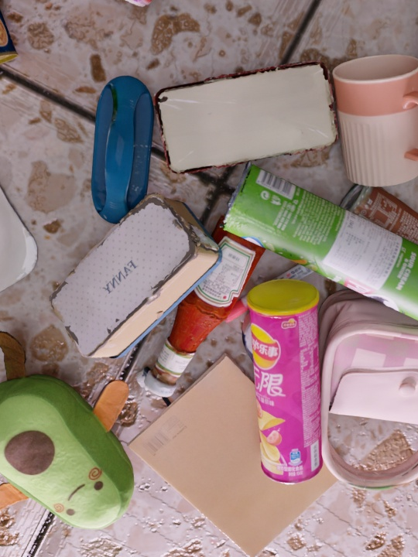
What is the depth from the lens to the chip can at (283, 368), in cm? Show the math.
Edge pixels: (281, 279), (285, 484)
True size across the line of sight ≈ 21.2 cm
Apparent size = √((285 - 281)² + (484 - 279)²) = 205 px
Focal length ≈ 710 px
Depth = focal length × true size / apparent size = 710 × 21.2 / 205 = 73.4 cm
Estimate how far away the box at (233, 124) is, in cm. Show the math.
Edge pixels: (160, 133), (333, 100)
True size across the line of sight ≈ 17.1 cm
Apparent size = √((333 - 160)² + (133 - 100)²) = 176 px
Depth = focal length × true size / apparent size = 710 × 17.1 / 176 = 69.0 cm
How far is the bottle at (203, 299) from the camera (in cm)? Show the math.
Edge pixels: (240, 237), (158, 396)
True size across the line of sight ≈ 18.7 cm
Apparent size = √((240 - 158)² + (396 - 237)²) = 179 px
Depth = focal length × true size / apparent size = 710 × 18.7 / 179 = 74.2 cm
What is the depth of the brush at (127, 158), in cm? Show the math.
Edge pixels: (128, 75), (115, 223)
True size across the line of sight ≈ 14.3 cm
Apparent size = √((128 - 115)² + (223 - 75)²) = 149 px
Depth = focal length × true size / apparent size = 710 × 14.3 / 149 = 68.1 cm
